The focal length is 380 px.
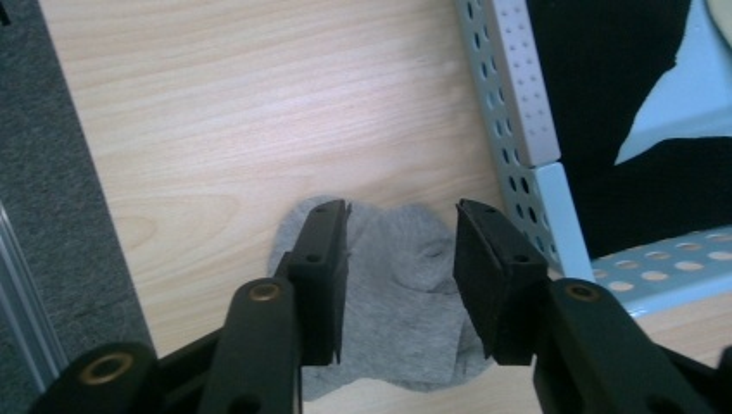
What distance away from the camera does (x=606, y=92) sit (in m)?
0.21

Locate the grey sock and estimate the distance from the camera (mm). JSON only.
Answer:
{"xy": [406, 292], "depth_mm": 218}

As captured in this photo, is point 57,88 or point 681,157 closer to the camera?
point 681,157

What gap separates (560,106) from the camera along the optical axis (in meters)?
0.20

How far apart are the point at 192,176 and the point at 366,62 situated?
116 millimetres

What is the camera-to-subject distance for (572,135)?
20.8cm

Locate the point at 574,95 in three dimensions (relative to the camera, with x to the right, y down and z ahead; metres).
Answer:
(0.113, -0.061, 0.204)

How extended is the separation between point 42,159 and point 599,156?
1081mm

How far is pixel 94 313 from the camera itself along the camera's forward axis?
898mm

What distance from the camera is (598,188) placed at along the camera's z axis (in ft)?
0.67

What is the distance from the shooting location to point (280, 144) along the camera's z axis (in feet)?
0.69

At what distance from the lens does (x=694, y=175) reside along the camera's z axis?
0.661 ft

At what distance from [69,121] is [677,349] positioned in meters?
1.10

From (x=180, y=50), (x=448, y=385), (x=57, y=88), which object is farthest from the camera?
(x=57, y=88)

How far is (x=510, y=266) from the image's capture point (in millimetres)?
72

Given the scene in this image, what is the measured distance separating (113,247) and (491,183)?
95.1 cm

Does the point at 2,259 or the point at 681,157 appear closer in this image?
the point at 681,157

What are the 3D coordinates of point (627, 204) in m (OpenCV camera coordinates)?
(0.139, -0.002, 0.198)
